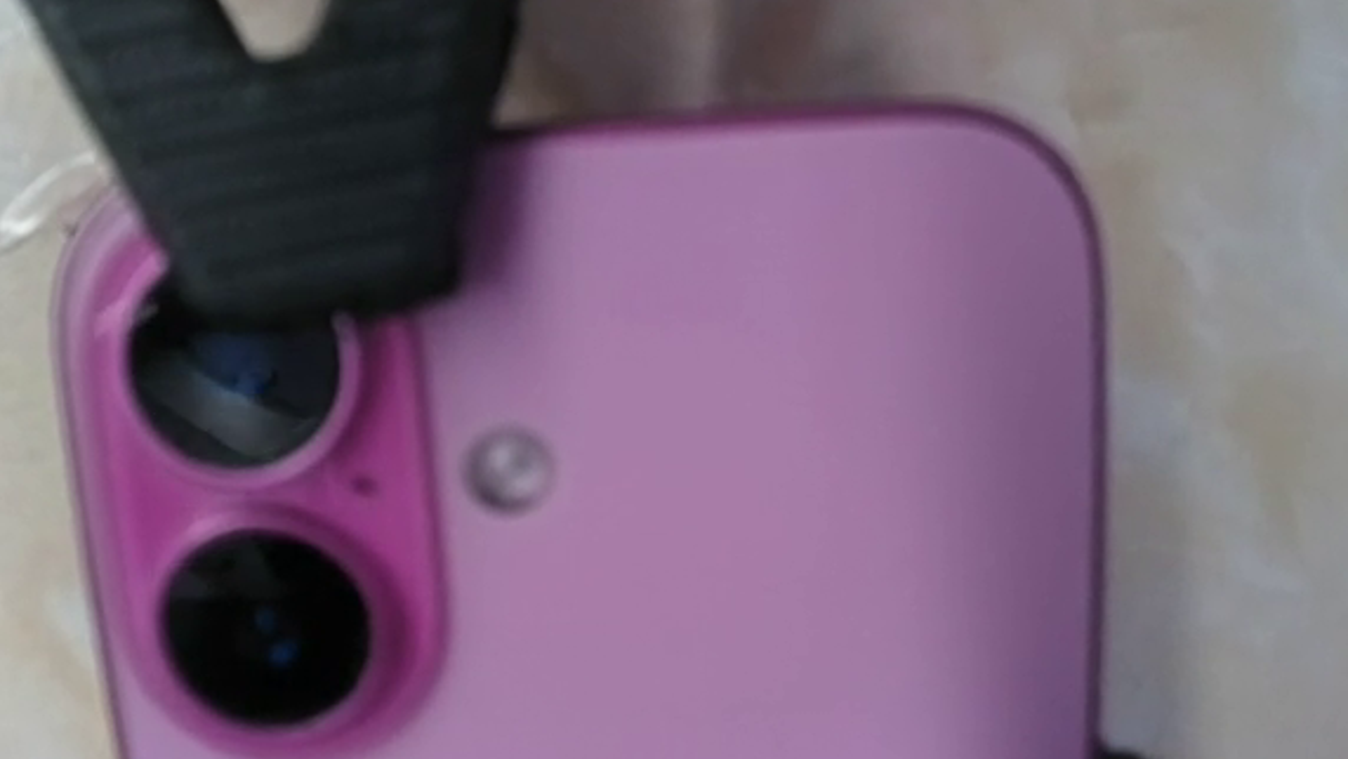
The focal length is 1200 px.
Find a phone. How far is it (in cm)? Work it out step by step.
Pixel: (724, 486)
Edges: (71, 439), (1101, 439)
Span in the image = 1101 − 71 = 1030 px
True span ≈ 6.7 cm
Distance = focal length × true span ÷ span in the image = 1200 × 6.7 ÷ 1030 = 7.8 cm
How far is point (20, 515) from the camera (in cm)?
13.1
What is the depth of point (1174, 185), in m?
0.16
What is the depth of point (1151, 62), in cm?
16.9
